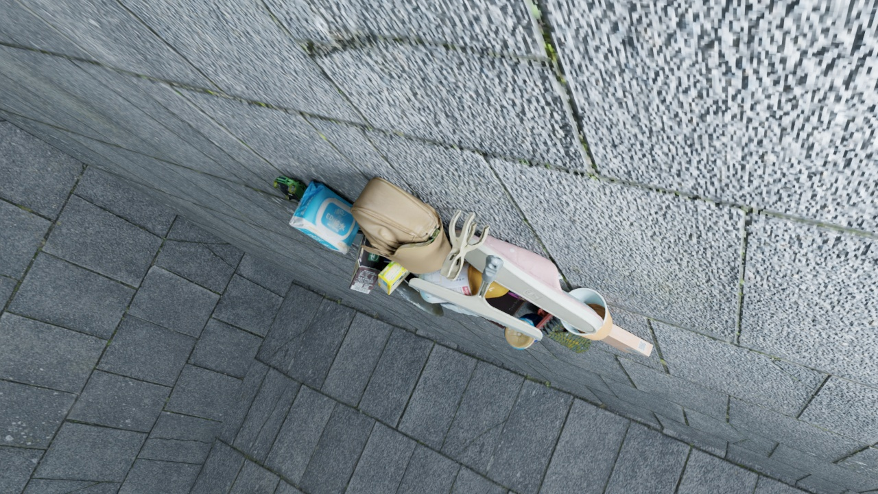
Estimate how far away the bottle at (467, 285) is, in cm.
110.1
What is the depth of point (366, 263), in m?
1.15
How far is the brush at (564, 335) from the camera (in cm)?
132.2
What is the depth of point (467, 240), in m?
0.90
